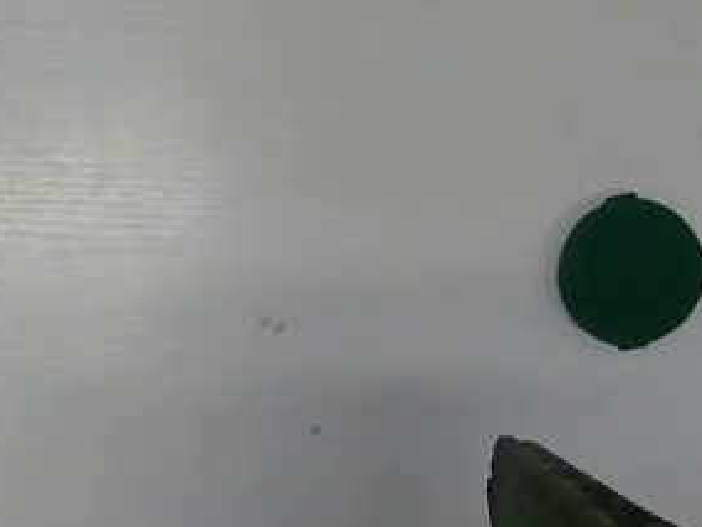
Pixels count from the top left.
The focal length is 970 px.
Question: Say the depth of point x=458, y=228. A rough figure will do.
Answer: It's about 35 cm away.

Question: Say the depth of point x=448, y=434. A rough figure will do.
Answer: It's about 35 cm away.

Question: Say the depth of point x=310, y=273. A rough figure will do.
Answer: It's about 34 cm away.

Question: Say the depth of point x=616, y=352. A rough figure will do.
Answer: It's about 36 cm away.

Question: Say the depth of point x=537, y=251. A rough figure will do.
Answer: It's about 35 cm away.

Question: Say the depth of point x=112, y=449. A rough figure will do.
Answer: It's about 33 cm away.

